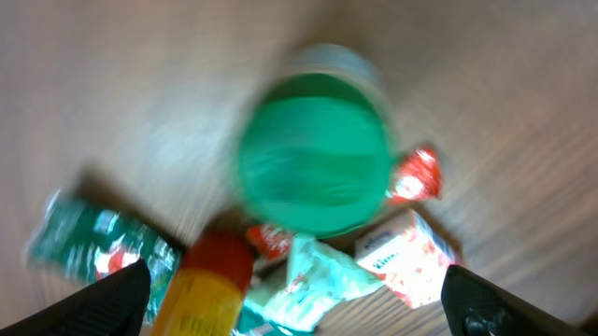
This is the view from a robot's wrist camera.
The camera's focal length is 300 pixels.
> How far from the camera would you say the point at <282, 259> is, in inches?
10.7
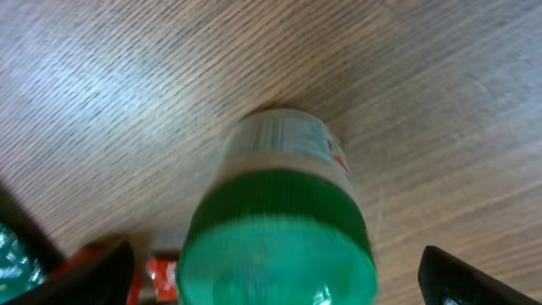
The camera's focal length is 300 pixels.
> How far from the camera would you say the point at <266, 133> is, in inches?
5.0
